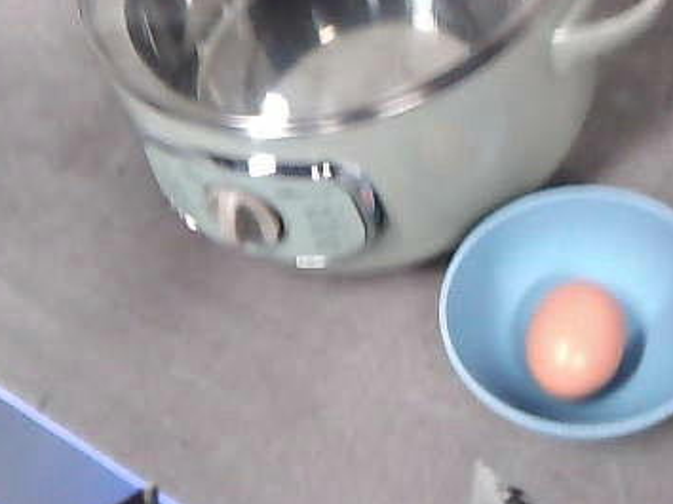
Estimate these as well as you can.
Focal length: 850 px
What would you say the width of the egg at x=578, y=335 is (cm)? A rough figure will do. 4
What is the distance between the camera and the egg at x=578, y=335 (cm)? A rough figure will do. 38
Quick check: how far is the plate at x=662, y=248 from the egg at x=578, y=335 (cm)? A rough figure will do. 6
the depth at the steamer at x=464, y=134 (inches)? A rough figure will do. 14
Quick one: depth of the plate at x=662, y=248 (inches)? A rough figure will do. 15
